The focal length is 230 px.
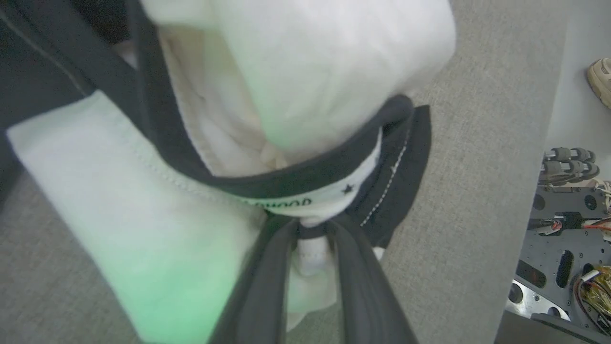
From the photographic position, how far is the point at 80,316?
0.091m

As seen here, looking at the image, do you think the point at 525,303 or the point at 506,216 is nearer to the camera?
the point at 506,216

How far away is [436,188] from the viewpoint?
12.8 cm

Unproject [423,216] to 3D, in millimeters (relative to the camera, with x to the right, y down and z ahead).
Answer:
(64, 28, 123)

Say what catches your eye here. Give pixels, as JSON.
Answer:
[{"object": "white printed neck tape", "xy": [287, 203]}]

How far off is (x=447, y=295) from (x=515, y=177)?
0.284 ft

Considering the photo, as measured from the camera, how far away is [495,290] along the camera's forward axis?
5.02 inches

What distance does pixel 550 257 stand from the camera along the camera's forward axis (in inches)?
17.20

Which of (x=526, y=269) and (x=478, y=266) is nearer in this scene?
(x=478, y=266)

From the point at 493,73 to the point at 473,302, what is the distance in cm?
14.4

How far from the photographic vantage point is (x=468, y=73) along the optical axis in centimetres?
14.9

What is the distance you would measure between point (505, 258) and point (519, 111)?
0.096 m

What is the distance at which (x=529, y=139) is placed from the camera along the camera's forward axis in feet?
0.489

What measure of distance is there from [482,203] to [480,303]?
55 mm

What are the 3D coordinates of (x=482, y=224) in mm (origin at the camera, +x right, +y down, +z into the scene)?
(102, 35, 130)

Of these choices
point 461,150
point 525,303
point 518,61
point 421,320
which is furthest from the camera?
point 525,303

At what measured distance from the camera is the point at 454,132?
5.41 inches

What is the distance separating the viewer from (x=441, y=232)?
0.405 ft
